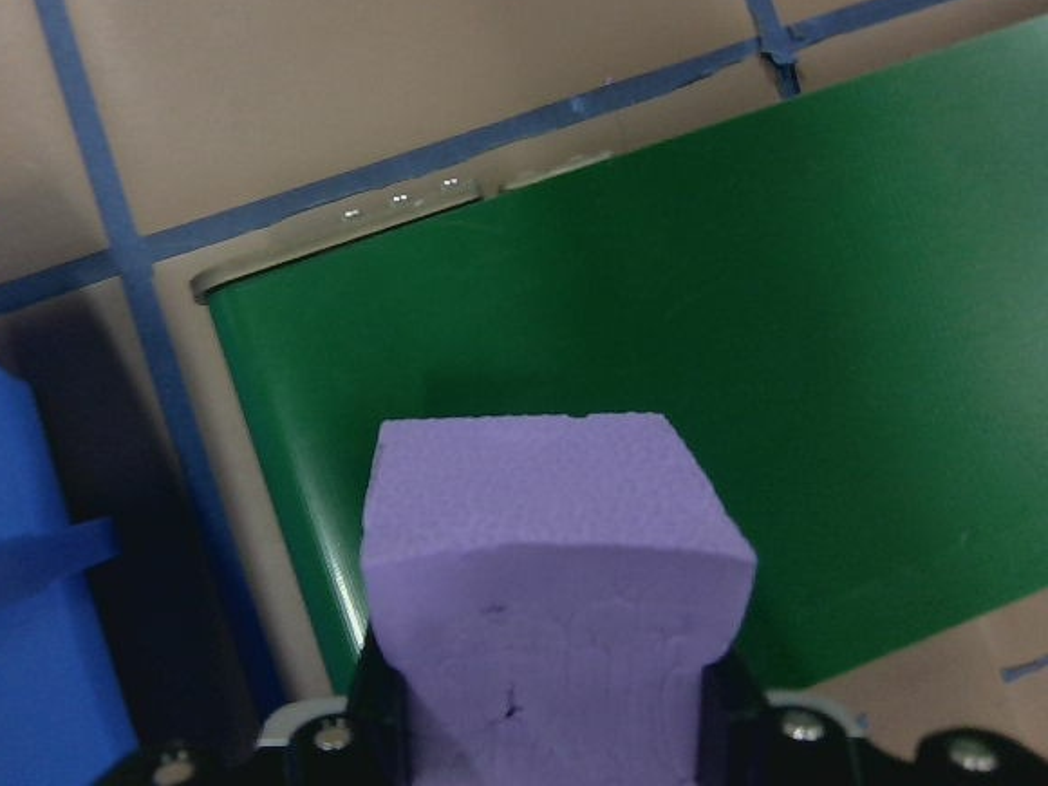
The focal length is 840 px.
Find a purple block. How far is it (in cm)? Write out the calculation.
Pixel: (550, 597)
Endpoints: (367, 599), (748, 599)
Apparent size = 748 - 367 = 381 px
True size: about 6.0 cm
Distance = focal length * true size / apparent size = 840 * 6.0 / 381 = 13.2 cm
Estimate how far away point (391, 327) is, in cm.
21.8
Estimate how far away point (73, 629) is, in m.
0.244
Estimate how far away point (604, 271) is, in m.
0.223
